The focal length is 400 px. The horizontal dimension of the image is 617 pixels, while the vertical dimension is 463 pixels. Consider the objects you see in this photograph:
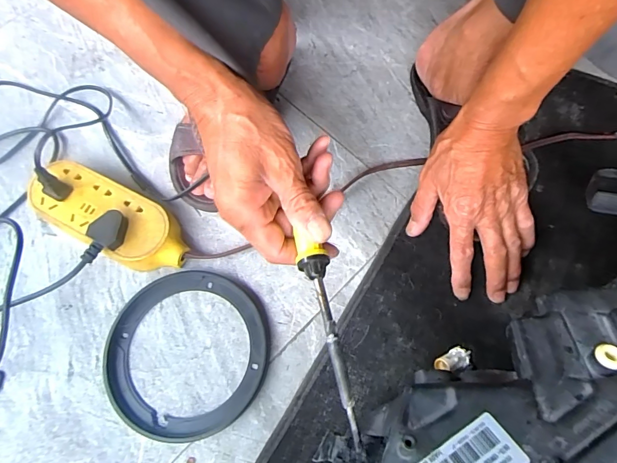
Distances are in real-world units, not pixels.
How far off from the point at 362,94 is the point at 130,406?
0.437 meters

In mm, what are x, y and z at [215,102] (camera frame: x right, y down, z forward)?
(-64, -89, 271)

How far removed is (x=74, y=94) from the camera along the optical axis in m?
0.502

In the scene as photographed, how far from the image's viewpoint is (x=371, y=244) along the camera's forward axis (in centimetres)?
43.5

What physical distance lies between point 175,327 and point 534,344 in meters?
0.320

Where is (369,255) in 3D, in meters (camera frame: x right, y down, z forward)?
(0.067, 0.026, 0.430)

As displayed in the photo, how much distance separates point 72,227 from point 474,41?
0.447m

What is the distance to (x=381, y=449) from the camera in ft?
0.779

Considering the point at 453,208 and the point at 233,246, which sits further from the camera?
the point at 233,246

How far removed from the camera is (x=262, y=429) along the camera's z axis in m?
0.372

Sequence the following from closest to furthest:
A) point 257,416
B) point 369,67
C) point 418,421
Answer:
point 418,421, point 257,416, point 369,67

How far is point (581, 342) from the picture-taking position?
24.4 cm

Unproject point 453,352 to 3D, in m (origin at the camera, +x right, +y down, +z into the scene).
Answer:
(0.104, 0.086, 0.282)

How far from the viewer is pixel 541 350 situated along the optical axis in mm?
243

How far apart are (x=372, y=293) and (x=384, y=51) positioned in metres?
0.332

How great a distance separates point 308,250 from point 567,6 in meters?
0.242

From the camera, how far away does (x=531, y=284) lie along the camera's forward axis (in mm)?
407

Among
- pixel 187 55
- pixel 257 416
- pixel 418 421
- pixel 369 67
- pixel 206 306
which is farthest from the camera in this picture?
pixel 369 67

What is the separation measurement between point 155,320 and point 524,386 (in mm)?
334

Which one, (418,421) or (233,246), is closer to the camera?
(418,421)

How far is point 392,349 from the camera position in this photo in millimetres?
386

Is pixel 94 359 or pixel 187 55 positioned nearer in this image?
pixel 187 55

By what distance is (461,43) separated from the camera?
400mm
